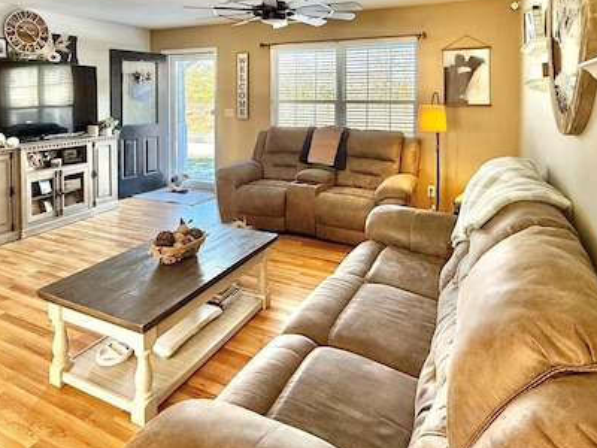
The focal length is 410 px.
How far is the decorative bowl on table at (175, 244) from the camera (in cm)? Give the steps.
Opposite edges: (155, 260), (204, 230)
Actual size ≈ 32.8 cm
Apparent size = √((204 - 155)² + (260 - 230)²) = 57 px
Distance from the camera = focal length · actual size / apparent size = 410 · 32.8 / 57 = 235.9 cm
